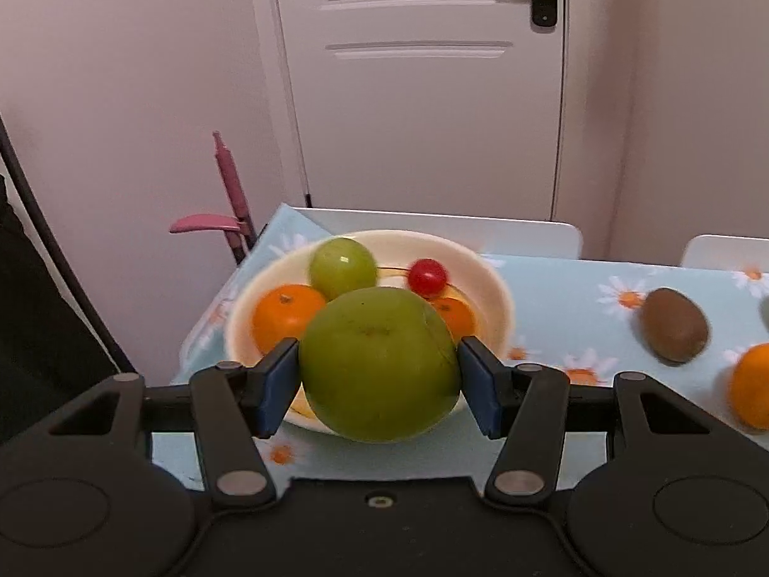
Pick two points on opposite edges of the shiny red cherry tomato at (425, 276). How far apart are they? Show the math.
Actual span: about 3.1 cm
Edges: (410, 265), (443, 290)
Span in pixels = sqrt((443 - 410)^2 + (290 - 265)^2) = 41 px
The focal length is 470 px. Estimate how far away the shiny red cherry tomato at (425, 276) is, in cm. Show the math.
Depth = focal length * actual span / span in pixels = 470 * 3.1 / 41 = 35.5 cm
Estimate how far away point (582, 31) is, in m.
1.008
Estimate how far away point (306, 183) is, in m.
1.462
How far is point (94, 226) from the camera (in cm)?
71.7
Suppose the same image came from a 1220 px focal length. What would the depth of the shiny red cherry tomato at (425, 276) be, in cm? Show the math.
Depth = focal length * actual span / span in pixels = 1220 * 3.1 / 41 = 92.2 cm
